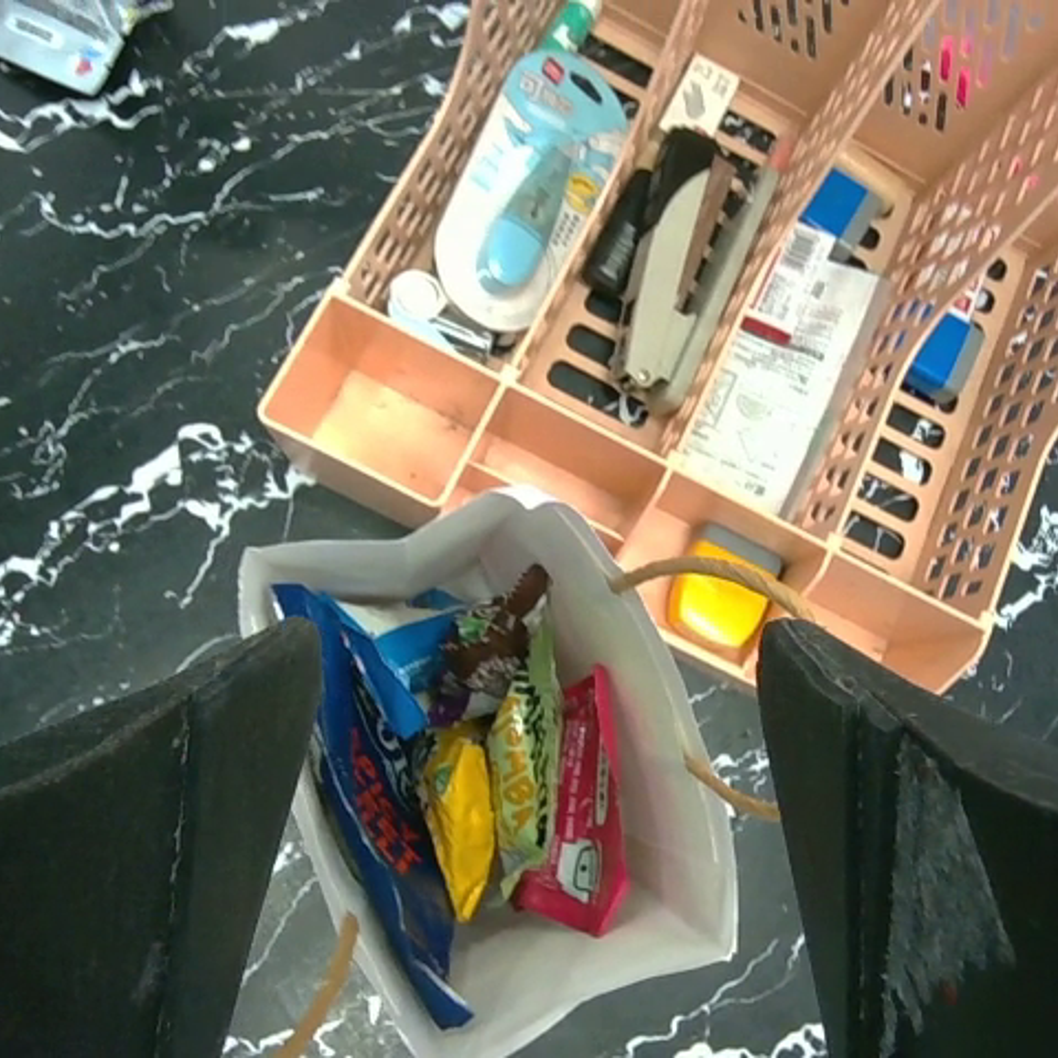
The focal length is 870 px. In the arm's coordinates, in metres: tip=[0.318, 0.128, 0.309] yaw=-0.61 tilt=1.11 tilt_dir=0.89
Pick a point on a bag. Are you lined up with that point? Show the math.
Bag: pixel (525, 970)
Where the gripper would land if lowered vertically: (484, 686)
Offset right in the picture ~ 0.013 m
Offset up in the picture ~ -0.088 m
Picture right, in the arm's axes = (cos(yaw), sin(yaw)) = (cos(-0.61), sin(-0.61)) = (0.820, -0.573)
Picture up, in the arm's axes = (-sin(yaw), cos(yaw)) = (0.573, 0.820)
Move = offset right * picture right + offset up * picture up = 0.013 * (0.820, -0.573) + (-0.088) * (0.573, 0.820) = (-0.040, -0.080) m
Goal = tip + move = (0.318, 0.128) + (-0.040, -0.080) = (0.278, 0.048) m
Distance to move = sqrt((-0.040)**2 + (-0.080)**2) = 0.089 m
Lined up (within 0.02 m)? 0.089 >= 0.02, so no
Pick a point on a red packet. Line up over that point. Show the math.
Red packet: pixel (578, 891)
Where the gripper would land if lowered vertically: (484, 686)
Offset right in the picture ~ 0.034 m
Offset up in the picture ~ -0.071 m
Picture right, in the arm's axes = (cos(yaw), sin(yaw)) = (cos(-0.61), sin(-0.61)) = (0.820, -0.573)
Picture up, in the arm's axes = (-sin(yaw), cos(yaw)) = (0.573, 0.820)
Move = offset right * picture right + offset up * picture up = 0.034 * (0.820, -0.573) + (-0.071) * (0.573, 0.820) = (-0.013, -0.078) m
Goal = tip + move = (0.318, 0.128) + (-0.013, -0.078) = (0.305, 0.050) m
Distance to move = sqrt((-0.013)**2 + (-0.078)**2) = 0.079 m
Lined up to begin with (within 0.02 m)? 0.079 >= 0.02, so no
